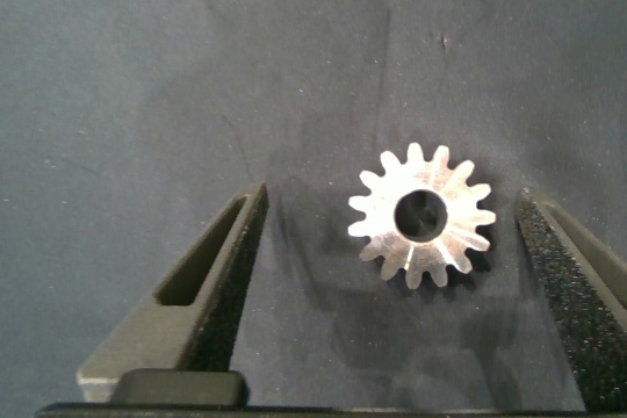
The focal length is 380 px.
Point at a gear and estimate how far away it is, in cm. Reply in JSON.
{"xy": [424, 215], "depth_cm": 13.2}
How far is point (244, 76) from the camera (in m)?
0.136
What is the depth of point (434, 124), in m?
0.132
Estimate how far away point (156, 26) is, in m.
0.138
